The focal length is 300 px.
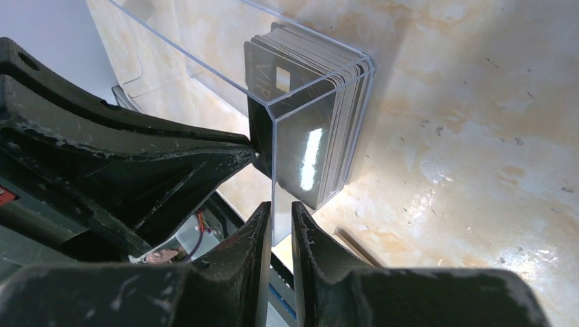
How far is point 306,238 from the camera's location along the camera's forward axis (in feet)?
0.308

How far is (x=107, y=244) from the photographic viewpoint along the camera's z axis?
0.138m

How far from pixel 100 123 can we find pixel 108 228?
0.045 metres

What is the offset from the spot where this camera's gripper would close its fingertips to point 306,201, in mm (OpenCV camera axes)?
(14, 0, 21)

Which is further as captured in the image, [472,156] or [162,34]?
[162,34]

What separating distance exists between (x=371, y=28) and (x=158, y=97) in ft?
1.172

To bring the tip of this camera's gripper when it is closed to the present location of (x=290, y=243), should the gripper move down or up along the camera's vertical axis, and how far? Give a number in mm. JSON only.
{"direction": "down", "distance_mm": 61}

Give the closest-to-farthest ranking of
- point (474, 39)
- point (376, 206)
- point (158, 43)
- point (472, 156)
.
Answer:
1. point (474, 39)
2. point (472, 156)
3. point (376, 206)
4. point (158, 43)

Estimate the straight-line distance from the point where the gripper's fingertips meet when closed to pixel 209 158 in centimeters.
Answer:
4.5

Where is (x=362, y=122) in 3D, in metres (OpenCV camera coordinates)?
(0.038, -0.022, 0.155)

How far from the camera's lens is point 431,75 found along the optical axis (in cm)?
11.6

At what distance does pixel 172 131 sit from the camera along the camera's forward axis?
0.149m

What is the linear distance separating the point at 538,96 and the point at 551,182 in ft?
0.105

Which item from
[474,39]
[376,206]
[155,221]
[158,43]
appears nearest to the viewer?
[474,39]

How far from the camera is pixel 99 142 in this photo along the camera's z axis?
0.352 feet

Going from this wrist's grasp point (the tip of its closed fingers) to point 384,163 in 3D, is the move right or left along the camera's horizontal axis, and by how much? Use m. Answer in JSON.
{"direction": "right", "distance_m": 0.054}

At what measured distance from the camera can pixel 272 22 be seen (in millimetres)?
168

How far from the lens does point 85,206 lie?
0.111m

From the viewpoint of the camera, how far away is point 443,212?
0.144m

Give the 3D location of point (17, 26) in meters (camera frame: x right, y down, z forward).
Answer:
(-0.430, -0.220, 0.462)

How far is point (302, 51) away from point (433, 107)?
0.062 metres

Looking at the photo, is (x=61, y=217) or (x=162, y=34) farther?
(x=162, y=34)

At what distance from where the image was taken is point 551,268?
0.117 metres

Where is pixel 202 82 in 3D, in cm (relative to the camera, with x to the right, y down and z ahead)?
(-8.2, -7.7, 27.5)

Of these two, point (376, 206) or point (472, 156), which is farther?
point (376, 206)

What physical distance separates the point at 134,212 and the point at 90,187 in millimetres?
29
